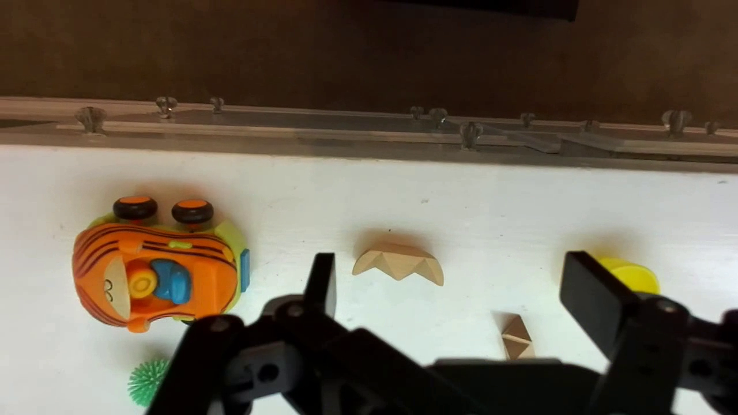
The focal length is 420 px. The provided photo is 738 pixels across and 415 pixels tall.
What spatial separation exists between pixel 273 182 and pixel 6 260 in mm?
228

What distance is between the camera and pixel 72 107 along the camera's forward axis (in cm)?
103.8

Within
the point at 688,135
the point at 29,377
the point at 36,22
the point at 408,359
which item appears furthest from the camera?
the point at 36,22

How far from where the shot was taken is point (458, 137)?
0.528m

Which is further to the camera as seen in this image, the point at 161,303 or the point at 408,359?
the point at 161,303

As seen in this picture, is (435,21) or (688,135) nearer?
(688,135)

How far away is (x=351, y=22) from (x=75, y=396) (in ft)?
3.222

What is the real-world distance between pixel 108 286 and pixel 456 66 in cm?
103.0

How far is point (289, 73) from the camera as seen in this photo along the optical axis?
3.697 feet

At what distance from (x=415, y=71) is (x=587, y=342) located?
893mm

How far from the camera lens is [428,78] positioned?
1136 millimetres

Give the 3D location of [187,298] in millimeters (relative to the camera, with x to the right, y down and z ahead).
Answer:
(-131, 63, 302)

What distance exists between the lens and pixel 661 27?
43.29 inches

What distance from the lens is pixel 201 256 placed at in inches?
11.78

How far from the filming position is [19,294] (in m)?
0.355

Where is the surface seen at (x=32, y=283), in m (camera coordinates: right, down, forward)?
(-0.282, 0.061, 0.353)

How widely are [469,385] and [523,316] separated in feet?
1.043

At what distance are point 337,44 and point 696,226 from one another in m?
0.941

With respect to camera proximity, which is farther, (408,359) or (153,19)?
(153,19)

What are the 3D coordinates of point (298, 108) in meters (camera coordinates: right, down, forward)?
(-0.198, -0.279, 1.157)

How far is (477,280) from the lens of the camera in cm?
36.6

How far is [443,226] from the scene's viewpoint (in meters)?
0.352

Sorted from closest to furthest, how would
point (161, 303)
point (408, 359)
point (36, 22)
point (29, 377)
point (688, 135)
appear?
point (408, 359) < point (161, 303) < point (29, 377) < point (688, 135) < point (36, 22)
